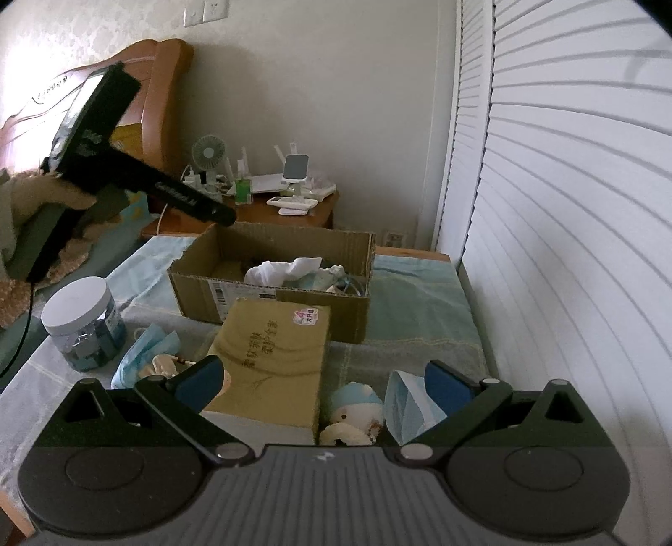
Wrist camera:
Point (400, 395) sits twenty-three centimetres from the camera.
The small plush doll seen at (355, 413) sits twenty-one centimetres from the camera.
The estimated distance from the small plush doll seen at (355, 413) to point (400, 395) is four centimetres.
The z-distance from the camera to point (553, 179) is twenty-one centimetres.
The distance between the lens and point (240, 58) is eighty centimetres.
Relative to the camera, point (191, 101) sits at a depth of eighty-nine centimetres.
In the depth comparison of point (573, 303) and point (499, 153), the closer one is point (573, 303).
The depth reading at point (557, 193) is twenty-one centimetres.
